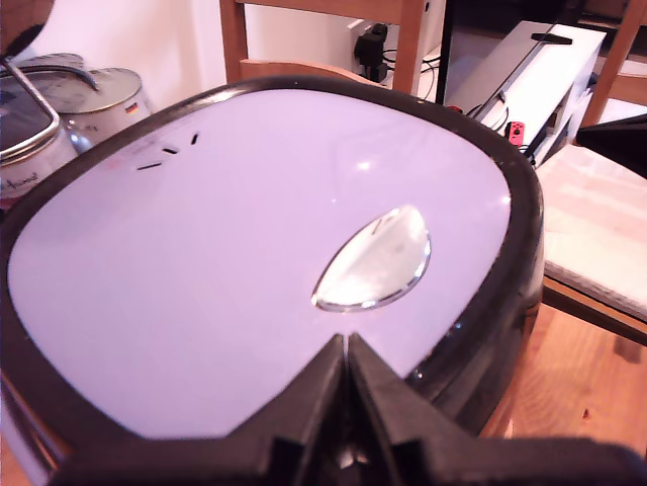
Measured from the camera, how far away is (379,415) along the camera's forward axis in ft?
0.281

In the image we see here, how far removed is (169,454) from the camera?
0.056 m

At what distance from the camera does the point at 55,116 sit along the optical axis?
0.447 m

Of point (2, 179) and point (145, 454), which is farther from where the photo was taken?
point (2, 179)

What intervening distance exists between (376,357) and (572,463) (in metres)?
0.062

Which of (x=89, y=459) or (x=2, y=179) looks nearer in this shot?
(x=89, y=459)

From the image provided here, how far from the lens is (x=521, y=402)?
34.0 centimetres

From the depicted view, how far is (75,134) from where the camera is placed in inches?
19.19

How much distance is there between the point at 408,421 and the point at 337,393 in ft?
0.086

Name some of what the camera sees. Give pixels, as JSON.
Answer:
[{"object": "glossy lid", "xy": [253, 264]}]

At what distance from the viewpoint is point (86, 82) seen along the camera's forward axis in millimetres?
522

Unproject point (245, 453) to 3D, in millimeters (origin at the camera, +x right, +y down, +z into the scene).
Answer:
(-10, 26, 56)

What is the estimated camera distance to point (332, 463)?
10.2 centimetres

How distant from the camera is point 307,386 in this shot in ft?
0.324

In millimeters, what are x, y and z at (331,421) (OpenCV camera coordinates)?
(1, 39, 100)
